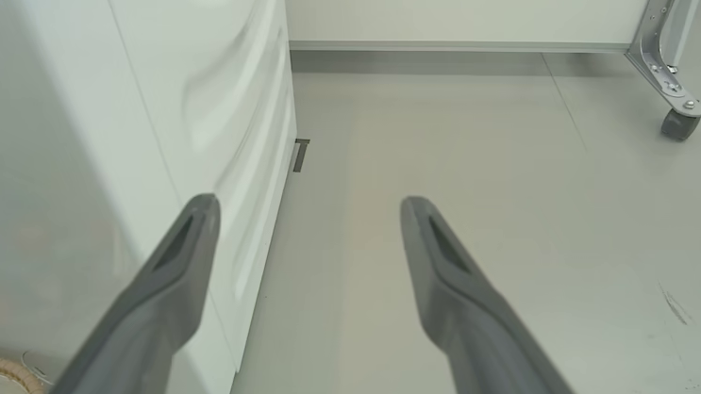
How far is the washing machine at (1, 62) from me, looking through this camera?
I'd estimate 15.9 cm.
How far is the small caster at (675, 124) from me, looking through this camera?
I'd estimate 74.6 cm.
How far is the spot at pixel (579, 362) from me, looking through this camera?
I'd estimate 49.4 cm.
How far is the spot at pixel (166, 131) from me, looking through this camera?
I'd estimate 26.4 cm.
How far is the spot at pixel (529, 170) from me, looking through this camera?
I'd estimate 70.4 cm.
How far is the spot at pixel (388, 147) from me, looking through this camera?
I'd estimate 73.6 cm.
